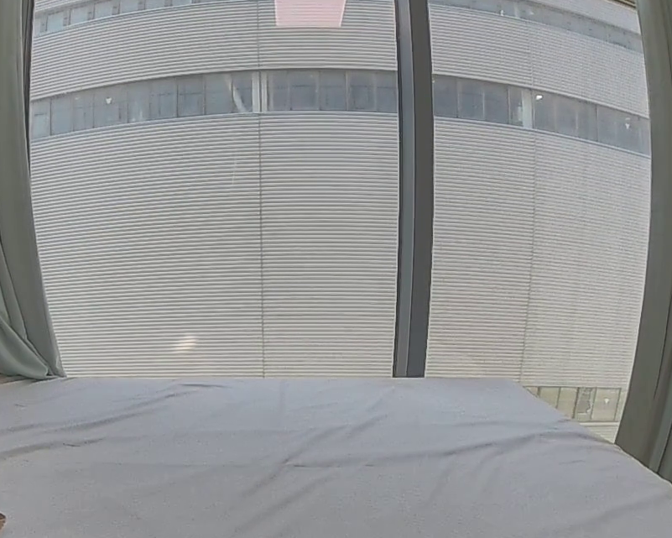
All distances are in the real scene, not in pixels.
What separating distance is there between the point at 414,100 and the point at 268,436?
1.17 m

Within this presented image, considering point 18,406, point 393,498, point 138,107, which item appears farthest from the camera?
point 138,107

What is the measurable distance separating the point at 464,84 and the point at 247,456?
1420 mm

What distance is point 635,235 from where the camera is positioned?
62.83 inches

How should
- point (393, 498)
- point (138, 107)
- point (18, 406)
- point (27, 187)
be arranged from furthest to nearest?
point (138, 107) → point (27, 187) → point (18, 406) → point (393, 498)

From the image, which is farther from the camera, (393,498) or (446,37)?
(446,37)

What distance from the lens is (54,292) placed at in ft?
4.62

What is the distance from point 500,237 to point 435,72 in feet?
1.98

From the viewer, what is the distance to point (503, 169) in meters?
1.55

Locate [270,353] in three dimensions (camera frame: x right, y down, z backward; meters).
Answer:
(-0.235, 0.300, -1.551)

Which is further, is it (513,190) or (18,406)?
(513,190)

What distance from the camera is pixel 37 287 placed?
1303 mm

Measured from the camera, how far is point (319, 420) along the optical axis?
1.00 metres

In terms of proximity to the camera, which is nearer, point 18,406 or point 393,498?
point 393,498

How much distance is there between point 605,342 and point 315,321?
1123 mm

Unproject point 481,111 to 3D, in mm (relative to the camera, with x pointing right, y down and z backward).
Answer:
(511, -565, -1554)

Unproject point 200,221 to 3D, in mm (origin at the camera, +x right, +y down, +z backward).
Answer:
(-468, -179, -1519)

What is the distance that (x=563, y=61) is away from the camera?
1606 mm

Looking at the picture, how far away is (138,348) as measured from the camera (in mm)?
1467

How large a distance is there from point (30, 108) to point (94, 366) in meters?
1.02

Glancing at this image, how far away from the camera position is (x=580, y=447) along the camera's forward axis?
2.911 feet

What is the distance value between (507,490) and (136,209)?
142.2 cm

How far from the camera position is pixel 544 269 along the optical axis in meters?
1.56
